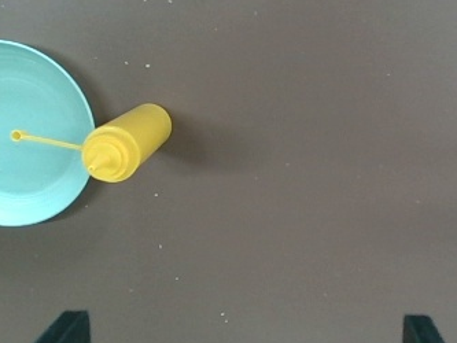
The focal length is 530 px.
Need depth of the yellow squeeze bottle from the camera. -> 0.429 m
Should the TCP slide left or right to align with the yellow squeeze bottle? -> Left
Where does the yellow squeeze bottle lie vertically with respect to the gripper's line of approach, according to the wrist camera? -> Up: 0.019 m
